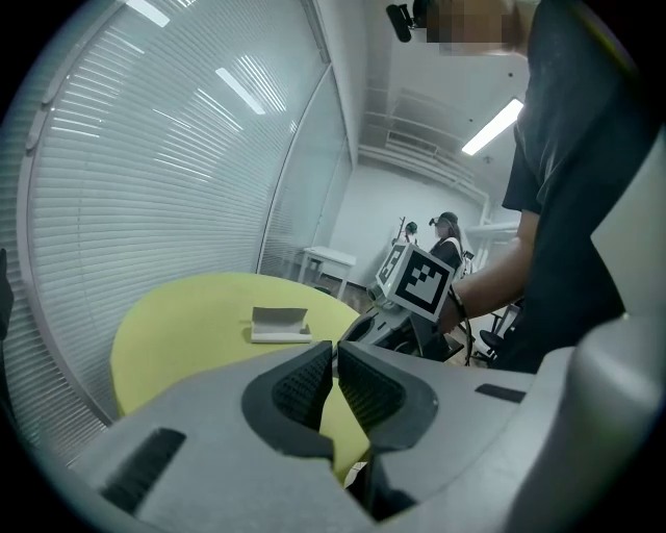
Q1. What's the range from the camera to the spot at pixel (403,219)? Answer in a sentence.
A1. Measured from the camera, the spot at pixel (403,219) is 2880 mm away.

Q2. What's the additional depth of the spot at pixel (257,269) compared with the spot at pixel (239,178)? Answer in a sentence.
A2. Measured from the camera, the spot at pixel (257,269) sits behind the spot at pixel (239,178) by 388 mm.

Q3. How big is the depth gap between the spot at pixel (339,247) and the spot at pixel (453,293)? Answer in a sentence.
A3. The depth gap between the spot at pixel (453,293) and the farther spot at pixel (339,247) is 2973 mm.

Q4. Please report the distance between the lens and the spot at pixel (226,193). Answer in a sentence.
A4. The range from the camera to the spot at pixel (226,193) is 599 mm.

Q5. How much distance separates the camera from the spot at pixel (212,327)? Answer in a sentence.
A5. The camera depth at the spot at pixel (212,327) is 331 mm.

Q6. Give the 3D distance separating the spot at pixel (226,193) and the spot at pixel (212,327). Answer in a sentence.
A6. A straight line from the spot at pixel (226,193) to the spot at pixel (212,327) would be 584 mm long.

